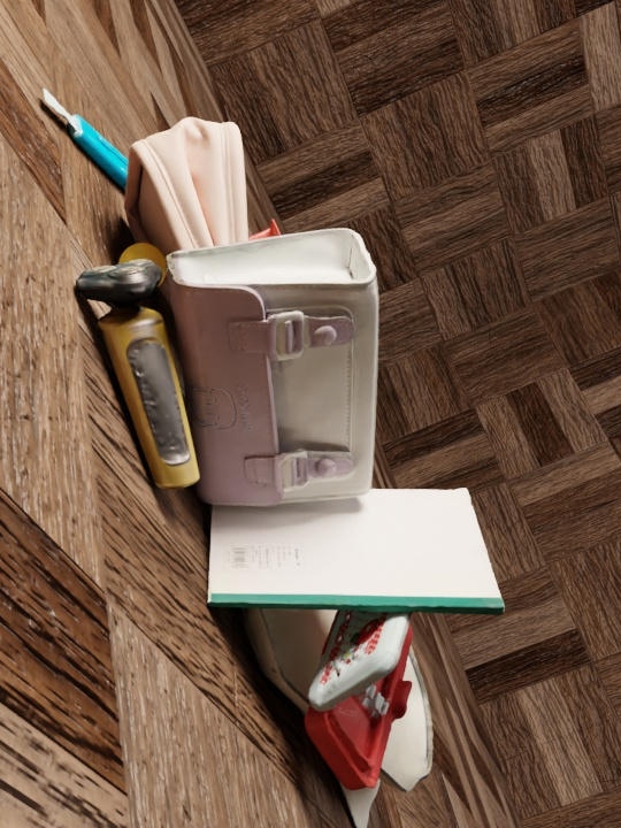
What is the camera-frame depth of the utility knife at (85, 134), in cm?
95.0
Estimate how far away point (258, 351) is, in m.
0.734
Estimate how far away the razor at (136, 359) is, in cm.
72.8
